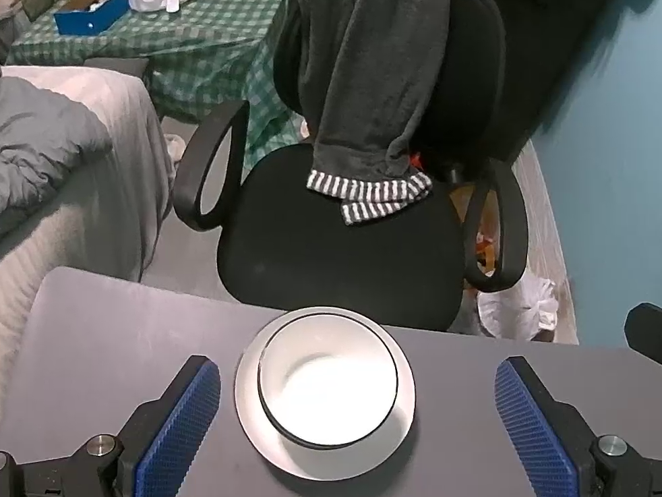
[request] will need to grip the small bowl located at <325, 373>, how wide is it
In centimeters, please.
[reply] 11 cm
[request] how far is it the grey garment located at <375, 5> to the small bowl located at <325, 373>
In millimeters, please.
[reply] 615 mm
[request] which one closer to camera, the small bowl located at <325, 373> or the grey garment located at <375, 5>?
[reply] the small bowl
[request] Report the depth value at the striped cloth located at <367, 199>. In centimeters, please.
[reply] 81 cm
